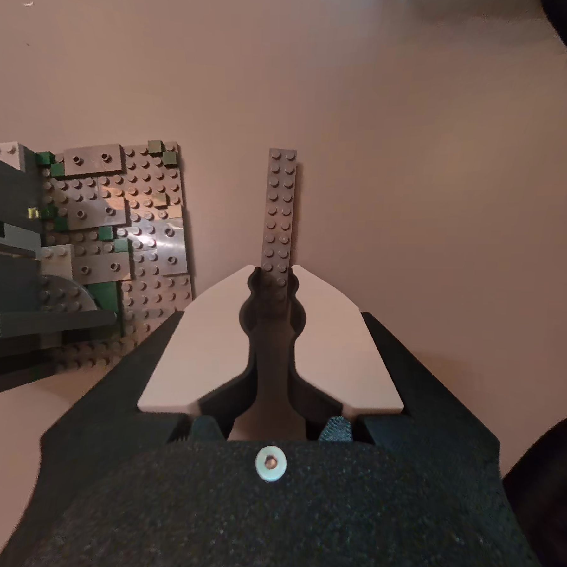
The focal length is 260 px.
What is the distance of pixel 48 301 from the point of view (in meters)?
0.135

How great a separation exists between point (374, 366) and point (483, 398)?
0.123 m

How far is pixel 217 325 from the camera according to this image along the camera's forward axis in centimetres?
8.7

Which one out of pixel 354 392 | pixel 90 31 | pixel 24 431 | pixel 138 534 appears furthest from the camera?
pixel 90 31

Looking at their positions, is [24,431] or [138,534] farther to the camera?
[24,431]

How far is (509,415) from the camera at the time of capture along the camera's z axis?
0.149 m

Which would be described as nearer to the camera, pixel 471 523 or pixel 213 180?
pixel 471 523

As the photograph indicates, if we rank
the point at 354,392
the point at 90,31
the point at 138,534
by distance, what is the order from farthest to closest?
1. the point at 90,31
2. the point at 354,392
3. the point at 138,534

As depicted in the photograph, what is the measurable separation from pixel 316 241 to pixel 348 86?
10.1 centimetres

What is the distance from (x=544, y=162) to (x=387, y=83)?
108 mm

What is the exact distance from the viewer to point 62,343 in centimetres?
13.6

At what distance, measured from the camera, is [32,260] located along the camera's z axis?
0.440ft

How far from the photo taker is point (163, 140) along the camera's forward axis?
0.511 ft

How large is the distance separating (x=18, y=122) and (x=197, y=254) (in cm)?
13.8

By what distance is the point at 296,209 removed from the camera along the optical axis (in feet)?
0.510

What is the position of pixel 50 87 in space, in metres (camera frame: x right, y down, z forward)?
(-0.145, -0.121, 0.155)

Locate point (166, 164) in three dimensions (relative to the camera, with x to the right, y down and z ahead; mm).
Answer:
(-69, -70, 148)

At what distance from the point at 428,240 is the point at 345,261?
52mm

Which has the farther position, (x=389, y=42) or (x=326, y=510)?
(x=389, y=42)

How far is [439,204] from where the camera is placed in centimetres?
15.9

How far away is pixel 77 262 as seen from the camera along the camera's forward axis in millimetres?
141

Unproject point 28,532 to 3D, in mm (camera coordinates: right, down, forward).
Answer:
(-43, 42, 41)

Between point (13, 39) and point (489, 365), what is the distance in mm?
352
